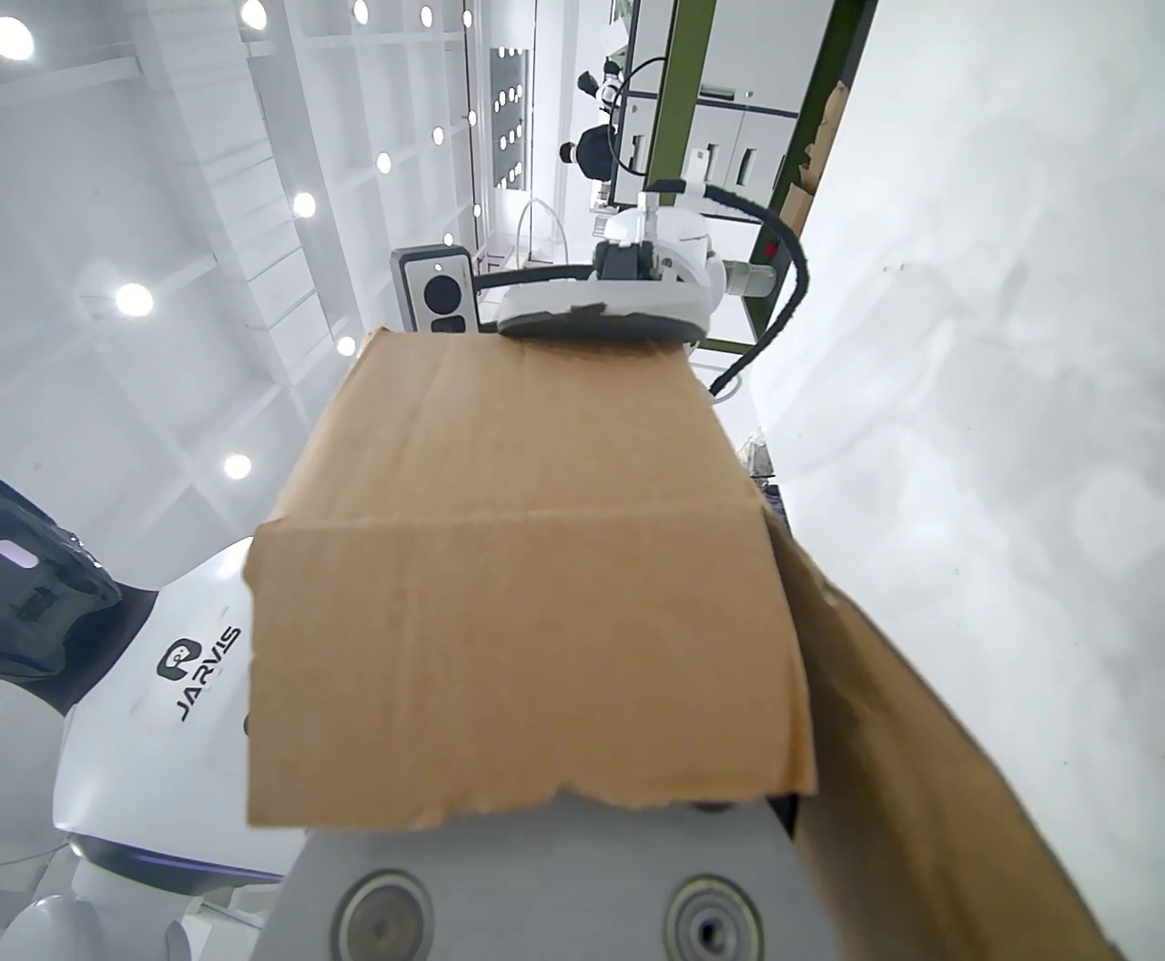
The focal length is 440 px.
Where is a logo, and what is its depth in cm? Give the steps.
Pixel: (184, 649)
Endpoints: (166, 678), (192, 639)
Span in the image = sqrt((192 - 166)^2 + (678 - 639)^2) = 47 px
Actual span ≈ 3.2 cm
Distance from the camera = focal length * actual span / span in the image = 440 * 3.2 / 47 = 30.0 cm
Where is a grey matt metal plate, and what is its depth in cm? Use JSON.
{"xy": [572, 879], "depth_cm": 4.5}
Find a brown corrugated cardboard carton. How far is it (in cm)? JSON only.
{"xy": [511, 571], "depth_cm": 6.0}
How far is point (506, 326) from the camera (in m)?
0.111
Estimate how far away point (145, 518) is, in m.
3.093
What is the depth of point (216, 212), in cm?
312.4
